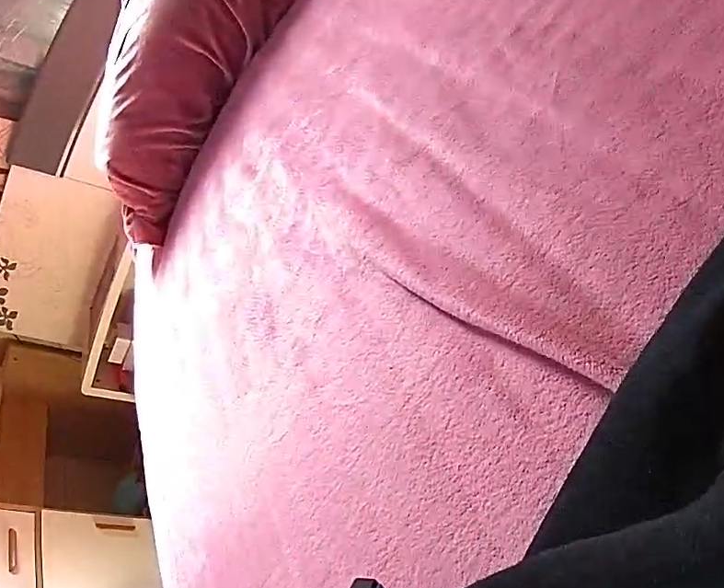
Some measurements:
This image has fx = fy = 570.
Give an estimate of the distance between pixel (493, 442) and pixel (608, 18). Report lengths in inches. Round it. Just the number.
9
Give an estimate of the distance between pixel (264, 477) and pixel (655, 194). Report lengths in inches. Round it. Just the number.
12
Give an estimate of the distance between pixel (222, 351) and pixel (255, 212). Report lengths in inches. Round it. Just the number.
5
Which is further into the scene, pixel (264, 477) or pixel (222, 351)?
pixel (222, 351)
For this image, is the camera closer to pixel (655, 194) or not, when compared with pixel (255, 212)? True or false?
true
what depth is pixel (608, 18) at
Report lengths in inches. Round it. Just the number.
10
Give me the range from the camera to pixel (493, 442). Report lengths in inches. Round it. Just the number.
9
